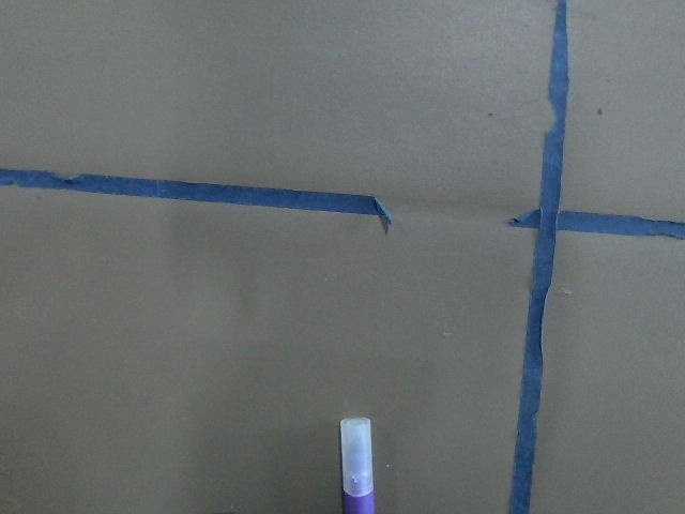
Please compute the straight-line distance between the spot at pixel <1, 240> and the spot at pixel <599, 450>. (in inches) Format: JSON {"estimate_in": 13.8}
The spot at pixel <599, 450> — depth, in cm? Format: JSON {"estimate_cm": 25.6}
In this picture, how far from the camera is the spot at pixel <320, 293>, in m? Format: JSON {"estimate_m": 0.270}
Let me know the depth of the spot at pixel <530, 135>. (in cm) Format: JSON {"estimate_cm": 26.1}
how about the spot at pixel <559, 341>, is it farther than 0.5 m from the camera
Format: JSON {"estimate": false}
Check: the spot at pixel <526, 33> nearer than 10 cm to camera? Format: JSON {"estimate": false}
